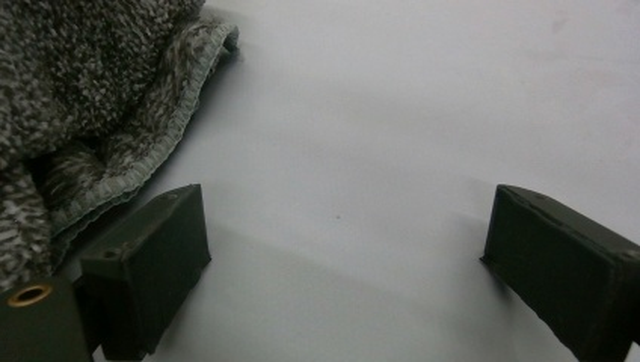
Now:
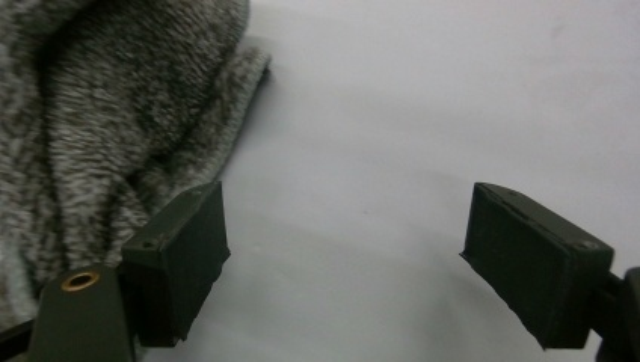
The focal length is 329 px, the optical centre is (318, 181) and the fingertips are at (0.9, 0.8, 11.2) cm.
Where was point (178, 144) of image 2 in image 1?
[116, 125]
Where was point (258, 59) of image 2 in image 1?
[220, 30]
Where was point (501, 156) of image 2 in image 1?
[499, 157]
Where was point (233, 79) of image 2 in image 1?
[187, 50]
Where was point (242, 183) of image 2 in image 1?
[196, 176]
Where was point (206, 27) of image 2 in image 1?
out of view
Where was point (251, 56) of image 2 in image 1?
[210, 25]
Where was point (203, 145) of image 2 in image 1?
[148, 129]
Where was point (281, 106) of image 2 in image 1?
[248, 89]
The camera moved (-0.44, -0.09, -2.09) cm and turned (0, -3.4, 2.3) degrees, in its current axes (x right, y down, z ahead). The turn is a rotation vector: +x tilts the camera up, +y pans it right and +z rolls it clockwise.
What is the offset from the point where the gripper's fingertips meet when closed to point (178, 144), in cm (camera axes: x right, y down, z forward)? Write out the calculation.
Match in image 1: (116, 125)
Lens distortion: small
With the camera's turn undone = (116, 125) rotated by (0, 3.4, -2.3) degrees = (140, 134)
Disparity in x = 140 − 178 = -38 px
Pixels from centre = 140 − 318 = -178 px
Depth = (focal length × move right − pixels from centre × move ahead) ÷ disparity = (329 × (-0.44) − (-178) × (-2.09)) ÷ (-38) = (-144.76 − 372.02) ÷ (-38) = -516.78 ÷ (-38) = 13.6 cm
Right of the camera = (x − centre x) × depth ÷ focal length = (178 − 318) × 13.6 ÷ 329 = -5.8 cm
Down from the camera = (y − centre y) × depth ÷ focal length = (144 − 181) × 13.6 ÷ 329 = -1.5 cm
From the fingertips = (right, down, depth) − fingertips = (-5.8, -1.5, 13.6) − (0.9, 0.8, 11.2) = (-6.7, -2.3, 2.4) cm
Is that point where the fingertips would close? no
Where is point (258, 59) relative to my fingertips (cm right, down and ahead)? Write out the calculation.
Match in image 1: (220, 30)
Lens distortion: small
With the camera's turn undone = (220, 30) rotated by (0, 3.4, -2.3) degrees = (235, 36)
Disparity in x = 235 − 258 = -23 px
Pixels from centre = 235 − 318 = -83 px
Depth = (focal length × move right − pixels from centre × move ahead) ÷ disparity = (329 × (-0.44) − (-83) × (-2.09)) ÷ (-23) = (-144.76 − 173.47) ÷ (-23) = -318.23 ÷ (-23) = 13.8 cm
Right of the camera = (x − centre x) × depth ÷ focal length = (258 − 318) × 13.8 ÷ 329 = -2.5 cm
Down from the camera = (y − centre y) × depth ÷ focal length = (59 − 181) × 13.8 ÷ 329 = -5.1 cm
From the fingertips = (right, down, depth) − fingertips = (-2.5, -5.1, 13.8) − (0.9, 0.8, 11.2) = (-3.4, -5.9, 2.6) cm
Is that point where the fingertips would close? no
